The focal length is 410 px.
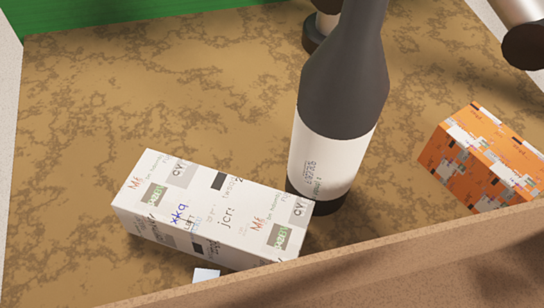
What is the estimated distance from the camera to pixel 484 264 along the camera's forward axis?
1.480ft

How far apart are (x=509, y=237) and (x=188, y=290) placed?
332 mm

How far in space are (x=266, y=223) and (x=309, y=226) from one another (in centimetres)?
8.9

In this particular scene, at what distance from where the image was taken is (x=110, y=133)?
0.532 metres

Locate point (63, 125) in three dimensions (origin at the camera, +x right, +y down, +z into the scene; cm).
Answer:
(-27.3, -3.7, 53.6)

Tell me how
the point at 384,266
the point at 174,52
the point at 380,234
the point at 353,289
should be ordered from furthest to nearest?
1. the point at 174,52
2. the point at 380,234
3. the point at 353,289
4. the point at 384,266

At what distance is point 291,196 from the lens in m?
0.416

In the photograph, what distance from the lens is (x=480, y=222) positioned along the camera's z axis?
35.4cm

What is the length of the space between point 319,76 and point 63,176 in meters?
0.347

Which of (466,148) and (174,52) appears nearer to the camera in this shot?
(466,148)

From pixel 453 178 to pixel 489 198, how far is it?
0.045m

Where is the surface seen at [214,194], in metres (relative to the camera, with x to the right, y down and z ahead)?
(-0.058, 0.041, 0.412)

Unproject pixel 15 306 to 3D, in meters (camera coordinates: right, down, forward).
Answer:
(-0.255, 0.151, 0.407)

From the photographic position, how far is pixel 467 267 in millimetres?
448

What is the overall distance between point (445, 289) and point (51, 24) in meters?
0.653

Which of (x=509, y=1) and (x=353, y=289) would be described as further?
(x=509, y=1)

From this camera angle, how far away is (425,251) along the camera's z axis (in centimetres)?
38.4

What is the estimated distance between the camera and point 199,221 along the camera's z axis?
0.395 m

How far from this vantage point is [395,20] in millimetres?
692

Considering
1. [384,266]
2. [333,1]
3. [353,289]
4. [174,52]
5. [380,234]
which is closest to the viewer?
[384,266]

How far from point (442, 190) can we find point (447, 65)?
0.230 metres

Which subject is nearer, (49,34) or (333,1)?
(333,1)

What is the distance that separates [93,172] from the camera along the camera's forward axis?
0.497m
